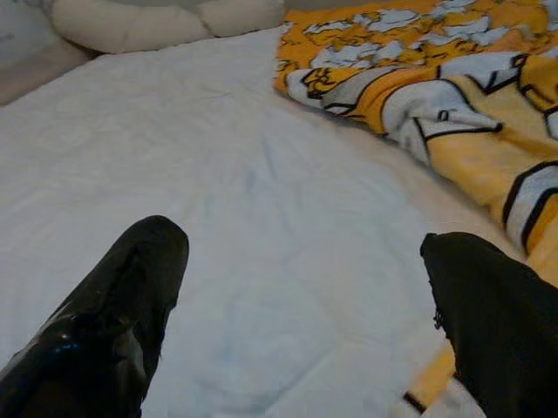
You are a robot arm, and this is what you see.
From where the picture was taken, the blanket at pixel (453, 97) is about 37.8 centimetres away.
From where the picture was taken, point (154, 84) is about 85.4 centimetres away.
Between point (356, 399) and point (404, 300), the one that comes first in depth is point (356, 399).
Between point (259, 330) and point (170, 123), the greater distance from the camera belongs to point (170, 123).
